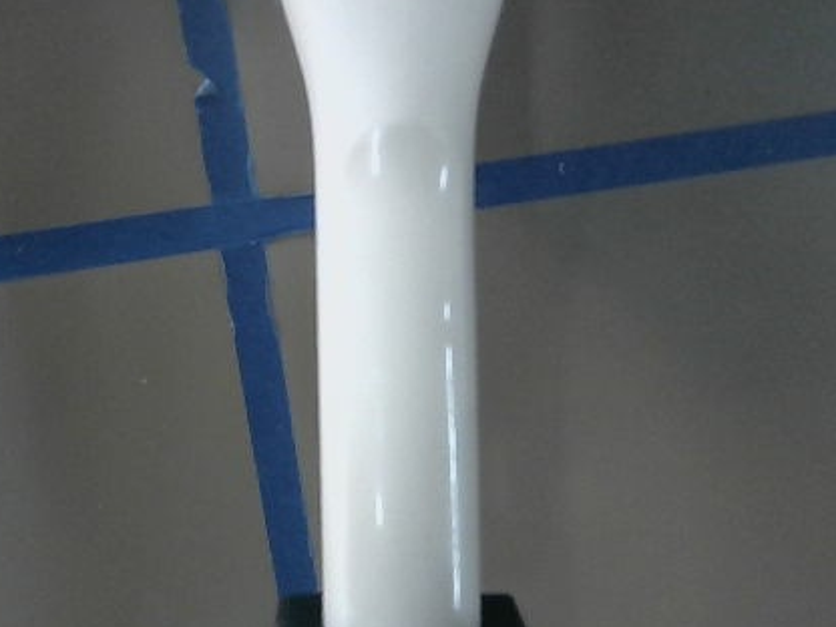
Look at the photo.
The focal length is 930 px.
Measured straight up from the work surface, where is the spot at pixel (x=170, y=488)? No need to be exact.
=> It's 0 centimetres up.
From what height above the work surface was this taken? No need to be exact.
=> The camera is at 20 centimetres.
